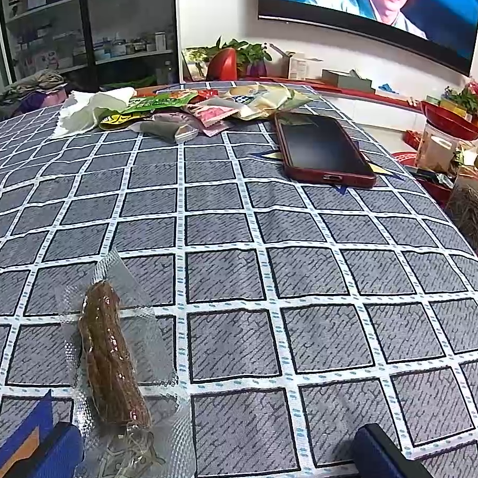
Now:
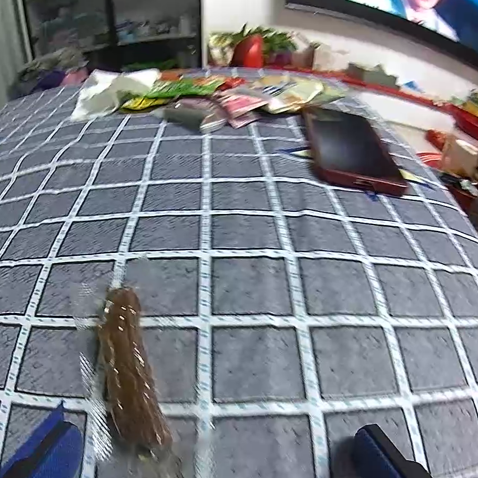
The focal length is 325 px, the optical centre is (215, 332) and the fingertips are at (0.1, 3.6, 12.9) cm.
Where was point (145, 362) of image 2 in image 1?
[122, 348]
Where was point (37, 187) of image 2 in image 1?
[22, 202]
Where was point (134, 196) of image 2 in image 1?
[114, 204]
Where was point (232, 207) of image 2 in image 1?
[205, 208]
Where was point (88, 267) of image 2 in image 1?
[72, 269]
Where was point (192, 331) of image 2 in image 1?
[169, 318]
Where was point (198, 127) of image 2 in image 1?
[173, 138]
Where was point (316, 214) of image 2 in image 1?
[286, 209]
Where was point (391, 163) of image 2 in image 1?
[360, 159]
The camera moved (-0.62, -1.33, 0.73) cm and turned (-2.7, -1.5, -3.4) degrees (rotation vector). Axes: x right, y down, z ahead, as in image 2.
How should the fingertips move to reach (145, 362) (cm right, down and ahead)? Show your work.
Match in image 1: (122, 348)
Lens distortion: small
With the camera's turn undone = (122, 348) rotated by (2.7, 1.5, 3.4) degrees = (131, 327)
Shift in y = 327 − 362 = -35 px
Pixels from centre = 327 − 332 = -5 px
Depth = (focal length × move down − pixels from centre × move ahead) ÷ shift = (325 × (-1.33) − (-5) × 0.73) ÷ (-35) = (-432.25 − (-3.65)) ÷ (-35) = -428.6 ÷ (-35) = 12.2 cm
Right of the camera = (x − centre x) × depth ÷ focal length = (145 − 215) × 12.2 ÷ 325 = -2.6 cm
Down from the camera = (y − centre y) × depth ÷ focal length = (362 − 332) × 12.2 ÷ 325 = 1.1 cm
From the fingertips = (right, down, depth) − fingertips = (-2.6, 1.1, 12.2) − (0.1, 3.6, 12.9) = (-2.7, -2.5, -0.7) cm
Is that point where the fingertips would close? no
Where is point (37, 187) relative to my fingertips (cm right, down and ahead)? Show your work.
Match in image 1: (22, 202)
Lens distortion: too large to triangulate
Depth by eye ≈ 20.4 cm
Right of the camera ≈ -13.7 cm
Down from the camera ≈ -11.1 cm
From the fingertips = (right, down, depth) − fingertips = (-13.7, -11.1, 20.4) − (0.1, 3.6, 12.9) = (-13.8, -14.7, 7.5) cm
Is that point where the fingertips would close? no
